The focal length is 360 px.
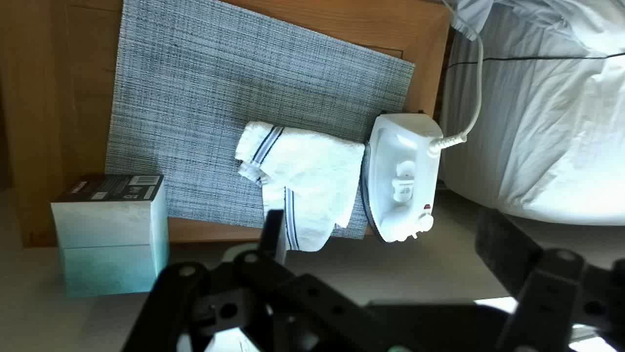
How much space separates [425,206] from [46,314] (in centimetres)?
58.9

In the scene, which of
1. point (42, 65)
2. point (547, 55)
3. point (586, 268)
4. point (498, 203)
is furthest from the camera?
point (498, 203)

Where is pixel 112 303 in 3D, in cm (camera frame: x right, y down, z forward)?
(-30.7, 19.1, 54.4)

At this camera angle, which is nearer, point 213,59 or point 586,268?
point 586,268

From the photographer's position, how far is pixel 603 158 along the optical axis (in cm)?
75.9

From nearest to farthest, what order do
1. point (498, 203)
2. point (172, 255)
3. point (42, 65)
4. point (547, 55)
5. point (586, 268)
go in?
point (586, 268)
point (42, 65)
point (172, 255)
point (547, 55)
point (498, 203)

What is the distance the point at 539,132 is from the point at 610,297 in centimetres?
76.6

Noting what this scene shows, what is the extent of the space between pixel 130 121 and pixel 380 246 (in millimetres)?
568

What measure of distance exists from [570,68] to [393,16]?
410mm

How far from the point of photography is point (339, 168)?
59.9 centimetres

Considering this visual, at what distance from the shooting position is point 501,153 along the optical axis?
0.819m

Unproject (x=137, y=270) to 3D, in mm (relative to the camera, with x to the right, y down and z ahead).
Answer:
(-228, 119, 460)

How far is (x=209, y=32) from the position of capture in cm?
51.3

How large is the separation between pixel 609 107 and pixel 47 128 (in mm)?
1004

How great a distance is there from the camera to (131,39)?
48.9 centimetres

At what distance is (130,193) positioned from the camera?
0.459 metres

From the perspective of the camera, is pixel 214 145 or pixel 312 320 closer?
pixel 312 320

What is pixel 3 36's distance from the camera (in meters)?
0.450

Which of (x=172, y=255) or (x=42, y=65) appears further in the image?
(x=172, y=255)

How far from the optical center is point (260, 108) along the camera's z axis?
56.5 centimetres

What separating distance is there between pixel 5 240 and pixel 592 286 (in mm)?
891

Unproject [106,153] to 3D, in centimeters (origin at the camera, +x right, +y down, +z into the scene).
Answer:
(-30.3, -3.6, 52.1)

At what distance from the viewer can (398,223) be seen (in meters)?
0.619
